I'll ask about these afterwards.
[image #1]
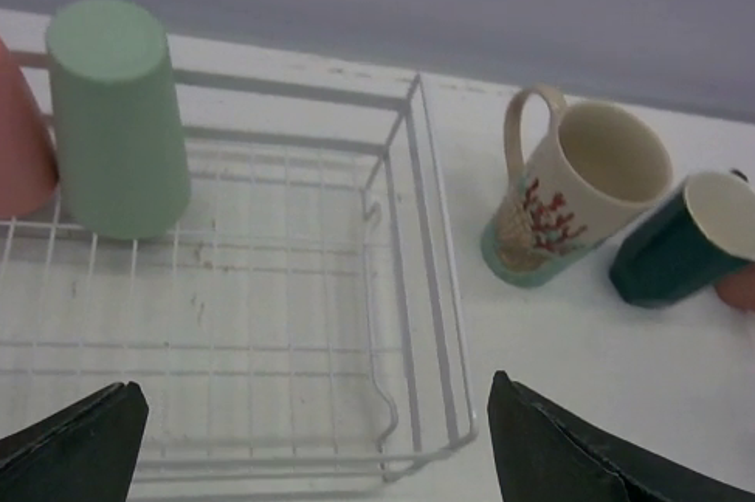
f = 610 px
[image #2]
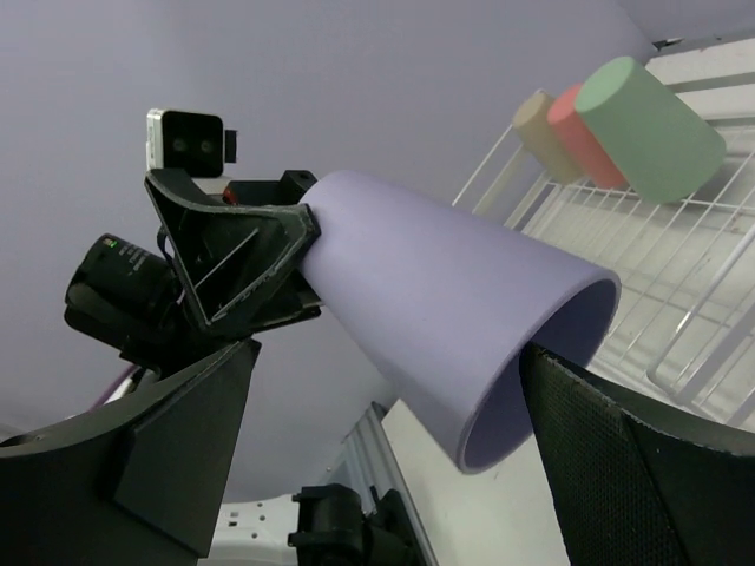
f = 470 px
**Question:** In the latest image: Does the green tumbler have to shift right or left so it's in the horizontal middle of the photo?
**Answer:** left

